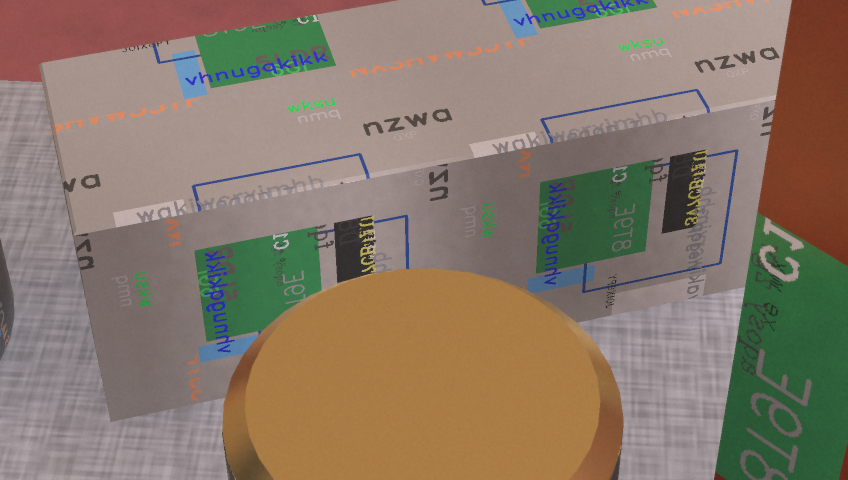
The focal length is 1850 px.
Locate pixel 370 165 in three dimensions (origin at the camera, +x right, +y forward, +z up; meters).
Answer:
(-0.012, 0.430, 0.017)

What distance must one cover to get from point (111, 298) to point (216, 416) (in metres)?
0.048

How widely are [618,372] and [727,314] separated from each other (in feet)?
0.118

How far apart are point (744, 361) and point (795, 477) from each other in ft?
0.080

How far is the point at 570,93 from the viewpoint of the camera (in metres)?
0.448

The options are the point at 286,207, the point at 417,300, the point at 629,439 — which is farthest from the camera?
the point at 629,439

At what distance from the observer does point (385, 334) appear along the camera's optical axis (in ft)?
1.025

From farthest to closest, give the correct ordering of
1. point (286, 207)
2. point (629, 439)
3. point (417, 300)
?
point (629, 439) > point (286, 207) > point (417, 300)

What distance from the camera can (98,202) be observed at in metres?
0.422

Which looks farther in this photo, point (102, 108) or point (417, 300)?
point (102, 108)

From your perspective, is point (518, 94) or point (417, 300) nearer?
point (417, 300)

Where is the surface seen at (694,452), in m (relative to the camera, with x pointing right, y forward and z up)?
(0.066, 0.453, -0.052)

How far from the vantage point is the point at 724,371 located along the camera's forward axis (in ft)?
1.548

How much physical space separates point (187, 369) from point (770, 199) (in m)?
0.200

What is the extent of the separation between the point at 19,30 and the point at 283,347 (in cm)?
170.5

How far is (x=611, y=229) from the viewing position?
1.517ft

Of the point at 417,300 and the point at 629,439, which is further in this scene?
the point at 629,439

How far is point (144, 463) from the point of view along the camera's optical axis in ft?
1.484

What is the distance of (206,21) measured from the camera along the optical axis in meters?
1.959

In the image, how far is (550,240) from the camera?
1.506 feet

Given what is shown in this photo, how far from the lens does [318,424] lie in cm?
29.9

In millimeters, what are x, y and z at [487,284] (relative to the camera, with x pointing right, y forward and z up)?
(11, 321, -8)

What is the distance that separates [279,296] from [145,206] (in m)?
0.044
